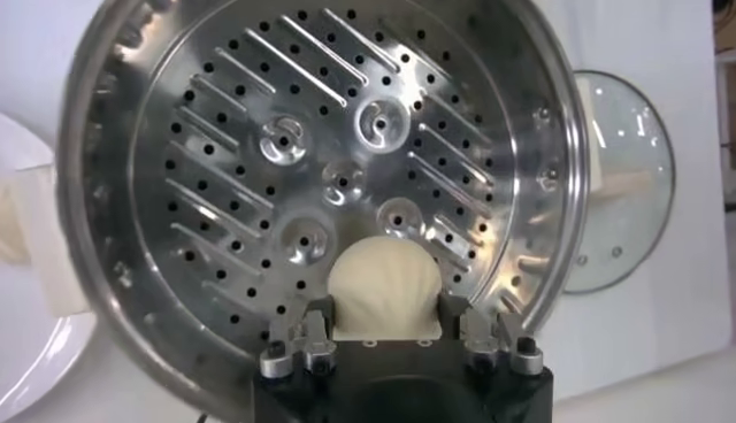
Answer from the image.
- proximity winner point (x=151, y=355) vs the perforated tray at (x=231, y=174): Point (x=151, y=355).
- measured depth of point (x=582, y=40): 0.48 m.
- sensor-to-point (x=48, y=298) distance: 0.20 m.
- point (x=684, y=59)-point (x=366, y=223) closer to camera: Point (x=366, y=223).
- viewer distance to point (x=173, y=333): 0.23 m.
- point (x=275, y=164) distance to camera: 0.27 m.
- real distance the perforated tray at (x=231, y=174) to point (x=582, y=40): 0.47 m.
